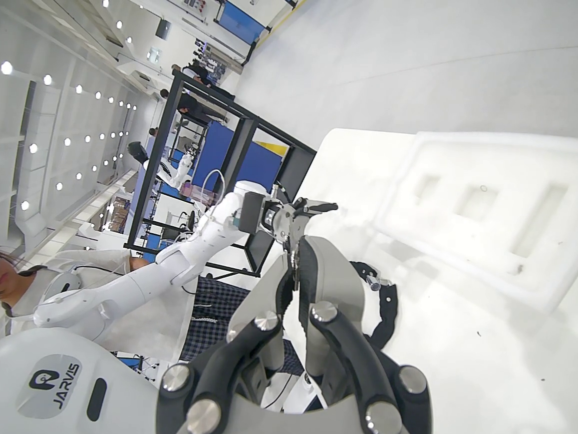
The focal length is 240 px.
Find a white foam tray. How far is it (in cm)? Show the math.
Location: (517, 211)
Edge pixels: (465, 271), (533, 135)
Size in pixels = √((533 - 465)² + (271 - 135)²) = 152 px
True size ≈ 20.3 cm
Distance = focal length × true size / size in pixels = 240 × 20.3 / 152 = 32.1 cm
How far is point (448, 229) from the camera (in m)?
0.366
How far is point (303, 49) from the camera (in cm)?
288.8
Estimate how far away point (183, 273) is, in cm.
62.1
